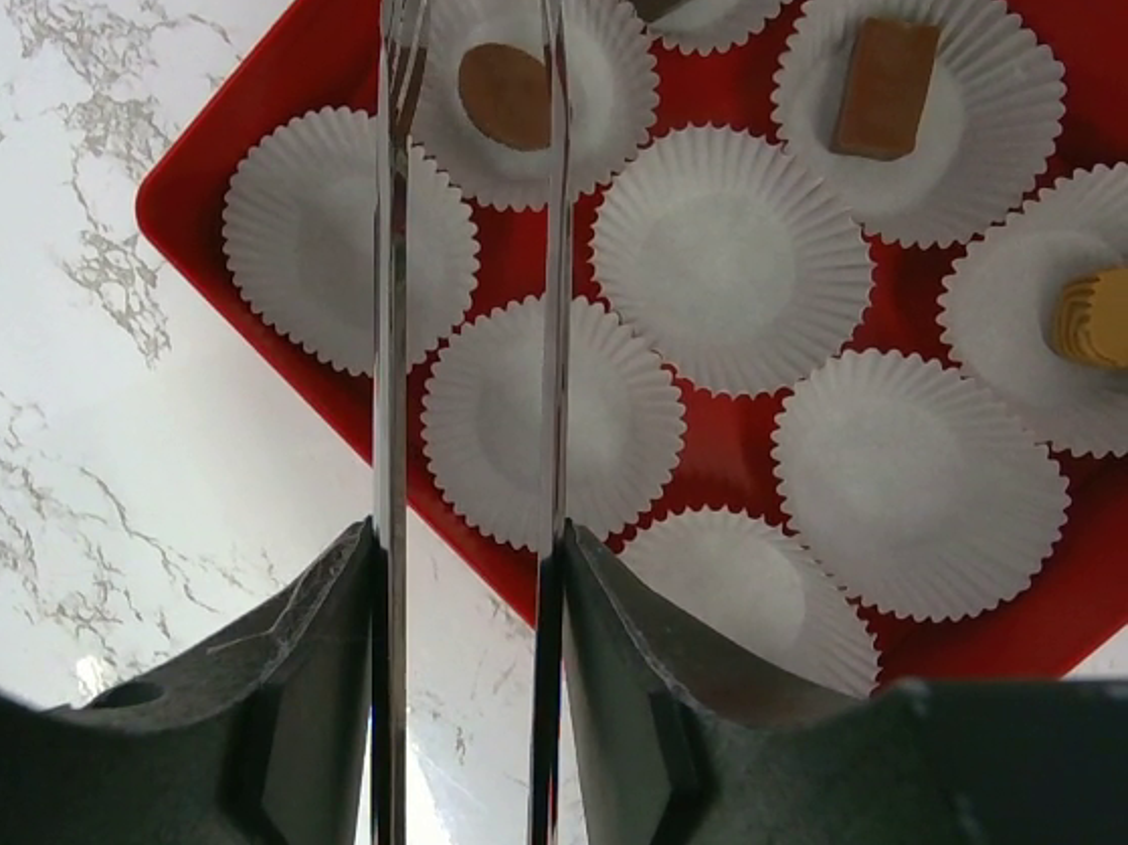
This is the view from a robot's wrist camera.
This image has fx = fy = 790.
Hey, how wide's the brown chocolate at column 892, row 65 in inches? Around 0.8 inches
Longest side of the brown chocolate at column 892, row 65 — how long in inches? Around 1.5 inches
